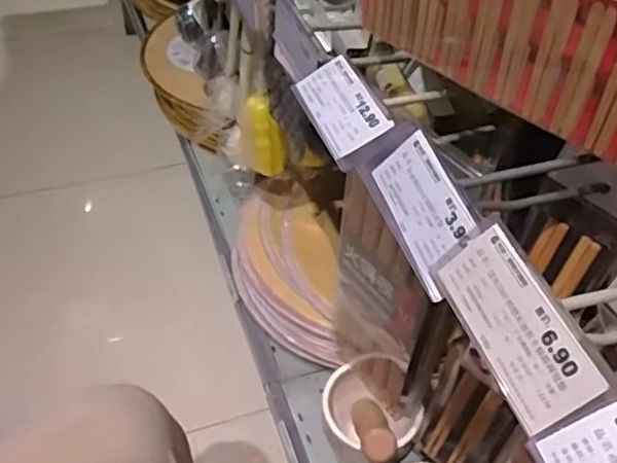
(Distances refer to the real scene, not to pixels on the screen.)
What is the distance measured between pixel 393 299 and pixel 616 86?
28.8 centimetres

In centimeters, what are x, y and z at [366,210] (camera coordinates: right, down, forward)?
(5.0, -1.8, 54.3)

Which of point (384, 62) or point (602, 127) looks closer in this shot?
point (602, 127)

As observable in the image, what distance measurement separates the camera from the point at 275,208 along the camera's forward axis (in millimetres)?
966

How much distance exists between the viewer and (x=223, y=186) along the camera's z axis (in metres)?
1.030

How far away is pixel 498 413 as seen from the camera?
53.6 cm

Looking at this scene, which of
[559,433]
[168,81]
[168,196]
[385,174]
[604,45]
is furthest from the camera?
[168,196]

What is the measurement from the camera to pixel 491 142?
46.5 centimetres

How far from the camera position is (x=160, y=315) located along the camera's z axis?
1.247m

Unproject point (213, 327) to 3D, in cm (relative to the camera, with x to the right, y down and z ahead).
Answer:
(-18.9, 19.1, 124.6)

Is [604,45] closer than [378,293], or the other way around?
[604,45]

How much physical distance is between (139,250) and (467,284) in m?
1.065

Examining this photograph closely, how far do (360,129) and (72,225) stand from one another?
1.028 meters

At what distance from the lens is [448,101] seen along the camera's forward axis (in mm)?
536

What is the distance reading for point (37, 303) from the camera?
1225 mm

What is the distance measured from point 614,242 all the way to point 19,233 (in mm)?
1135

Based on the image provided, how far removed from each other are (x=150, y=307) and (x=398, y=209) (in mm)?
988

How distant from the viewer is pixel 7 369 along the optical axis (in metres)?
1.156

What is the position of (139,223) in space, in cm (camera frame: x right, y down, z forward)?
(-34.9, -1.6, 129.4)

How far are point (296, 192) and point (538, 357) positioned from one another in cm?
74.8

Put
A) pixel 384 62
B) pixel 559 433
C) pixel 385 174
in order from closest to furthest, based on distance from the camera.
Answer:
pixel 559 433 → pixel 385 174 → pixel 384 62

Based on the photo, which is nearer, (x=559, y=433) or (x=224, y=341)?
(x=559, y=433)

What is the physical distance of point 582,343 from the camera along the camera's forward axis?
260 mm
